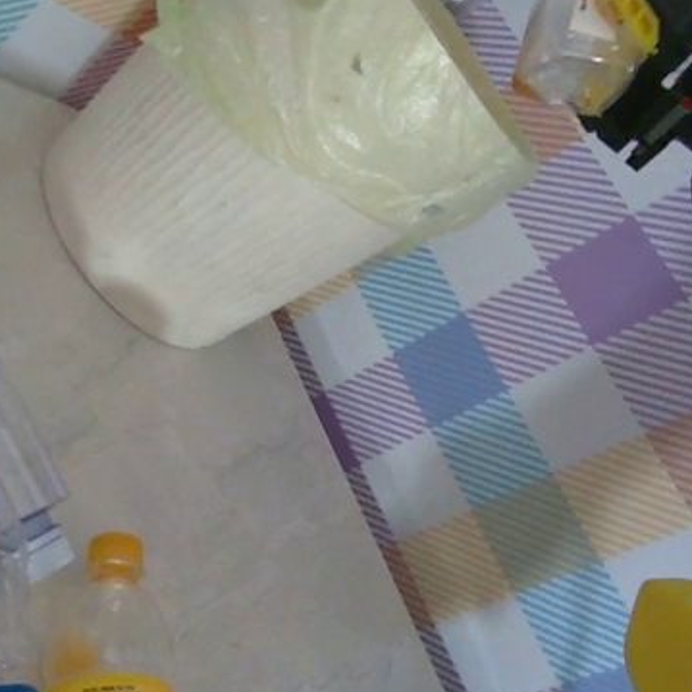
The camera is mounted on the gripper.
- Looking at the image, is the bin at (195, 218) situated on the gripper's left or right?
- Left.
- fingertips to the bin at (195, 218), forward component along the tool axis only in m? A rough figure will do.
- 0.43 metres.
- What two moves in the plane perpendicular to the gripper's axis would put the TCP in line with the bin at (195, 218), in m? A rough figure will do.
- 0.03 metres left and 0.08 metres down.
